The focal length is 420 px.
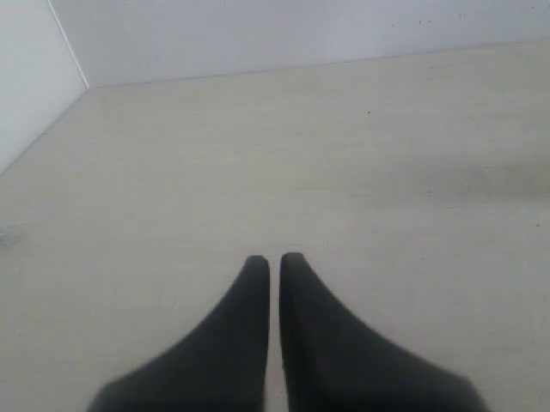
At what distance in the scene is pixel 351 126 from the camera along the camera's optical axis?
0.48m

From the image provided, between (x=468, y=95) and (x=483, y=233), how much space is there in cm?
23.0

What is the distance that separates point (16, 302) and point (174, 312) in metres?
0.14

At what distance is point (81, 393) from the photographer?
0.885 ft

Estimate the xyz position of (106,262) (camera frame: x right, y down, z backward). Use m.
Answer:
(-0.142, 0.064, -0.362)

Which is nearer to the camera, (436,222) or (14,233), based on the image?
(436,222)

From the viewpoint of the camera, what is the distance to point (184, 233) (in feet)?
1.23

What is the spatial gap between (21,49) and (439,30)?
0.56 metres

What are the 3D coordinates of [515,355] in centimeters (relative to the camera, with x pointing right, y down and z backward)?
(14.3, 10.0, -25.2)

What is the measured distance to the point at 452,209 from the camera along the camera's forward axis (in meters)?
0.36

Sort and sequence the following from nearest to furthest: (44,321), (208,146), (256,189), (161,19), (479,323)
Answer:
(479,323), (44,321), (256,189), (208,146), (161,19)

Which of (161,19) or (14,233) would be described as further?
(161,19)

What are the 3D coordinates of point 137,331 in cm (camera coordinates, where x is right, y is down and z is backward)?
(-9.6, 10.2, -30.1)

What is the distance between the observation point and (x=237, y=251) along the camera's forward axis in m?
0.35

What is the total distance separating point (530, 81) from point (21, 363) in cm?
57.8

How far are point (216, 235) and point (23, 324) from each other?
158mm

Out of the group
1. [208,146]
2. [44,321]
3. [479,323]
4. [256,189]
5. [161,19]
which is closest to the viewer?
[479,323]

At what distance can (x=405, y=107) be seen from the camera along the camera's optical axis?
1.636 ft

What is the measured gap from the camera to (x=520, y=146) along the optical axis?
0.41m

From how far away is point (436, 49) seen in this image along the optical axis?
59.1cm

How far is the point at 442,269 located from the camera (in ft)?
1.01

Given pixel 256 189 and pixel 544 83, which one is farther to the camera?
pixel 544 83

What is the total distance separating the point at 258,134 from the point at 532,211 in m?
0.28
